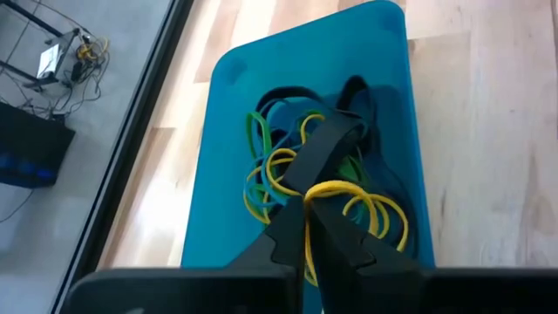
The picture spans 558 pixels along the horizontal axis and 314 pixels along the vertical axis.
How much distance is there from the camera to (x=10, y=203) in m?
2.28

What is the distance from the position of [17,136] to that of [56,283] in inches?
41.03

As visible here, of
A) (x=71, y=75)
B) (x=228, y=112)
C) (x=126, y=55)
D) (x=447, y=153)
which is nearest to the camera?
(x=447, y=153)

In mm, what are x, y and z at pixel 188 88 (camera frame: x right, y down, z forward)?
(-105, -80, 317)

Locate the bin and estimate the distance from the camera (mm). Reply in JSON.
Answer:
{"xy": [228, 157], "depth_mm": 193}

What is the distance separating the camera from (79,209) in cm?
186.3

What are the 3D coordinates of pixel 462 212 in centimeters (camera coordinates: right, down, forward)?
(10.3, 3.0, 16.0)

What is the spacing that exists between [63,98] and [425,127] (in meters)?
3.21

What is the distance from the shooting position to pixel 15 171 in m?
1.91

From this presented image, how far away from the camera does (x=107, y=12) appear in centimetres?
273.5

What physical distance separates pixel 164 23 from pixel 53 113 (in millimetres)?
2777

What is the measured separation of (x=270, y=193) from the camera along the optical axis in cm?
17.3

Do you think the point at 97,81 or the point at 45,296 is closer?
the point at 45,296

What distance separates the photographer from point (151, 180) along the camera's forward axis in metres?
0.29

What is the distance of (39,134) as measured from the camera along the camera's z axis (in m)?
2.02

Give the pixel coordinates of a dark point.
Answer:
(304,194)

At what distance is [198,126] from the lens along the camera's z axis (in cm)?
28.9

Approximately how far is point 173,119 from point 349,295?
0.958ft

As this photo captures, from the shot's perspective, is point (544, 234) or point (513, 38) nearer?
point (544, 234)
